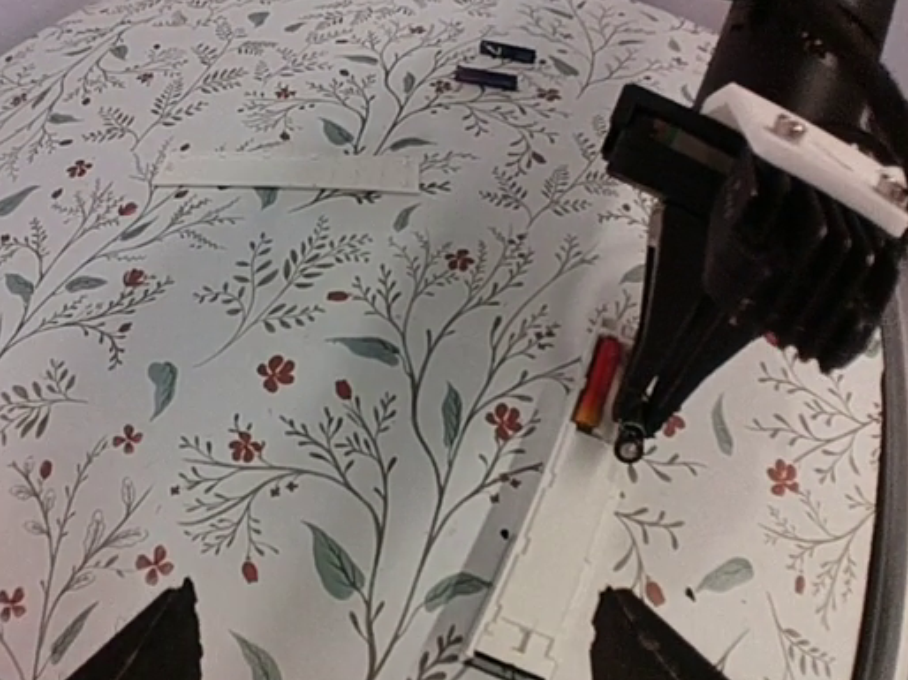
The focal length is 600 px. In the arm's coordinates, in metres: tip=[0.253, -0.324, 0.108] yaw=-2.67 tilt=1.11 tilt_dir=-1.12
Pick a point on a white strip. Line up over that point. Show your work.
White strip: pixel (184, 170)
Spot straight below the gripper: (380, 669)
Error right in the picture ≈ -0.115 m
Error up in the picture ≈ 0.248 m
Picture right, in the arm's axes = (cos(yaw), sin(yaw)) = (cos(-2.67), sin(-2.67)) = (-0.891, -0.454)
Picture up, in the arm's axes = (-sin(yaw), cos(yaw)) = (0.454, -0.891)
Move = error right · picture right + error up · picture up = -0.115 · (-0.891, -0.454) + 0.248 · (0.454, -0.891) = (0.215, -0.169) m
Goal = tip + move = (0.253, -0.324) + (0.215, -0.169) = (0.468, -0.493) m
Length of the move = √(0.215² + (-0.169)²) = 0.273 m
Lined up already (within 0.02 m)? 0.273 ≥ 0.02, so no
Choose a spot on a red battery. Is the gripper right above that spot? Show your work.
Red battery: pixel (608, 350)
Spot straight below the gripper: (380, 669)
Error right in the picture ≈ 0.091 m
Error up in the picture ≈ 0.116 m
Picture right, in the arm's axes = (cos(yaw), sin(yaw)) = (cos(-2.67), sin(-2.67)) = (-0.891, -0.454)
Picture up, in the arm's axes = (-sin(yaw), cos(yaw)) = (0.454, -0.891)
Move = error right · picture right + error up · picture up = 0.091 · (-0.891, -0.454) + 0.116 · (0.454, -0.891) = (-0.028, -0.145) m
Goal = tip + move = (0.253, -0.324) + (-0.028, -0.145) = (0.225, -0.469) m
Length of the move = √((-0.028)² + (-0.145)²) = 0.148 m
Lined up (within 0.02 m)? 0.148 ≥ 0.02, so no
